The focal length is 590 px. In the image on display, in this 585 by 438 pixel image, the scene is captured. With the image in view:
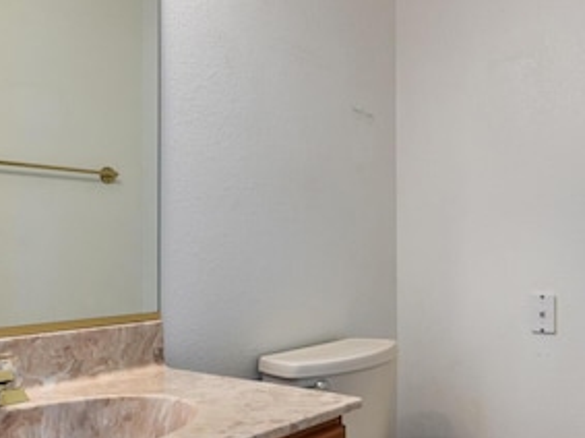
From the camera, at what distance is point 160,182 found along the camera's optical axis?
1394mm

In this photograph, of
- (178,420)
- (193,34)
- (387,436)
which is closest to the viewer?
(178,420)

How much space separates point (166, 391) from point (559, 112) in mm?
1368

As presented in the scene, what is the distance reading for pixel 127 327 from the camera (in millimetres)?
1284

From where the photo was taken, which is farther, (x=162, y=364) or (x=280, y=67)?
(x=280, y=67)

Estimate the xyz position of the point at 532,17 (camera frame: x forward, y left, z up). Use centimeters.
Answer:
(178, -76, 63)

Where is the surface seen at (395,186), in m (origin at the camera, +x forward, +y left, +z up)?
(2.09, -0.38, 0.11)

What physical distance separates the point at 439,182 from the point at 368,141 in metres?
0.28

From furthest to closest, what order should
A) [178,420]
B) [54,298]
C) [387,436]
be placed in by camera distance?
[387,436]
[54,298]
[178,420]

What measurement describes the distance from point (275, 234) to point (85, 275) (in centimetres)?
51

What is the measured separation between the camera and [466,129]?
6.31 feet

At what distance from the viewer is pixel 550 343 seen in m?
1.67

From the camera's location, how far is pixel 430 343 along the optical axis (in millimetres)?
1967

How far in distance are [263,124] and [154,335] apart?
24.5 inches

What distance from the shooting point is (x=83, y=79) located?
1.32 metres

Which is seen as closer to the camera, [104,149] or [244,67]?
[104,149]

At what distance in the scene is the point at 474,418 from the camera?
1.83m

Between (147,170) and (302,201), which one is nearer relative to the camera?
(147,170)

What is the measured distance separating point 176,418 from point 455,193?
1264 millimetres

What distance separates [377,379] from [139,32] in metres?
1.02

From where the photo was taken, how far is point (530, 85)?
1.77m

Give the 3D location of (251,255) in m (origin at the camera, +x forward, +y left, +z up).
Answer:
(1.56, 0.10, -0.10)

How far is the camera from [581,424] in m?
1.60
